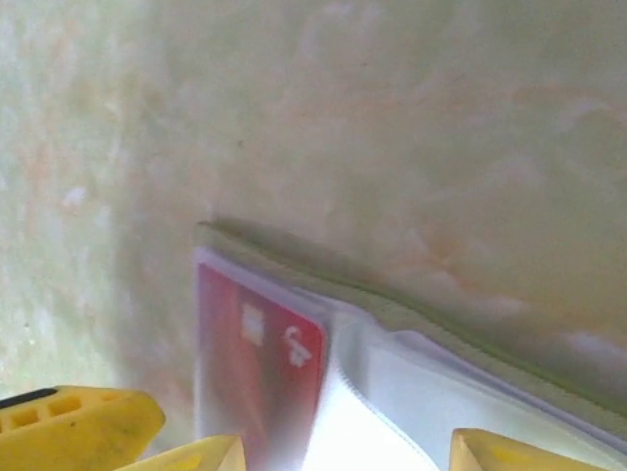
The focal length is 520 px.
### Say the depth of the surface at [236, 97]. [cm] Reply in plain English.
Looks like 15.4 cm.

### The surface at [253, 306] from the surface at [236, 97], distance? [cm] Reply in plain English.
Straight line: 6.1 cm.

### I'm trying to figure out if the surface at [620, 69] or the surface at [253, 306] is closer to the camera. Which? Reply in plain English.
It looks like the surface at [620, 69] is nearer.

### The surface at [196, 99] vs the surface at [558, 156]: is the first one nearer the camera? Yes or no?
No.

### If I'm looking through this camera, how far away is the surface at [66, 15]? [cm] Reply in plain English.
The depth is 22.4 cm.

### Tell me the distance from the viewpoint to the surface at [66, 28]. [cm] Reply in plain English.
I'd estimate 22.6 cm.

